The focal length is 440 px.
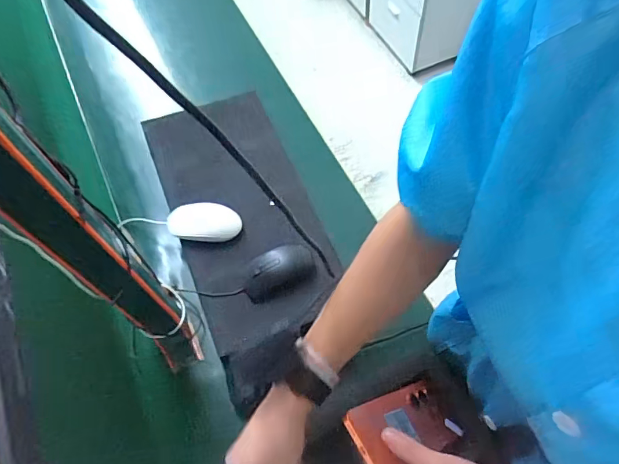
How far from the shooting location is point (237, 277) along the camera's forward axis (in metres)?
0.672

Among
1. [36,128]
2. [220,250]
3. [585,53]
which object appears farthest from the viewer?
[36,128]

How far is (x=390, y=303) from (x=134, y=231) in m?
0.492

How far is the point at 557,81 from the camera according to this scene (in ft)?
0.743

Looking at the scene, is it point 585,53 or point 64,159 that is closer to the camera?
point 585,53

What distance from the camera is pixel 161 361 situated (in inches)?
24.54

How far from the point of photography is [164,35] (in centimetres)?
100.0

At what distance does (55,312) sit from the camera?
58.7cm

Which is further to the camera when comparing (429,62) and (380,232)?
(429,62)

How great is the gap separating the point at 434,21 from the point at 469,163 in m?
1.661

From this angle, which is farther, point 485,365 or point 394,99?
point 394,99

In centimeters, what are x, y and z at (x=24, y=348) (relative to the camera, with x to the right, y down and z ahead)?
(-34.7, 14.5, 55.5)

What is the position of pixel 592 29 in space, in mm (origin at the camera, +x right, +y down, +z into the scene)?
(128, -91, 202)

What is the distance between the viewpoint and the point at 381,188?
5.281 ft

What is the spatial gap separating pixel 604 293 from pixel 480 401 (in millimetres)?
305

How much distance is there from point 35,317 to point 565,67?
620 mm

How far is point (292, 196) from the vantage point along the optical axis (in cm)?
75.3

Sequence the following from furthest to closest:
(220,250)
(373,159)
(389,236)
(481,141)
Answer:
(373,159)
(220,250)
(389,236)
(481,141)

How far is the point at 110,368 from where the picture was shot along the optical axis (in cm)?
59.9

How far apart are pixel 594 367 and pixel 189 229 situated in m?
0.574

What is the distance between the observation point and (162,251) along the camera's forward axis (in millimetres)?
744

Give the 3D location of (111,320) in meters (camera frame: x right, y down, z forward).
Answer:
(-0.269, 0.123, 0.615)

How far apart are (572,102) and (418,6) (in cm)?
166.3
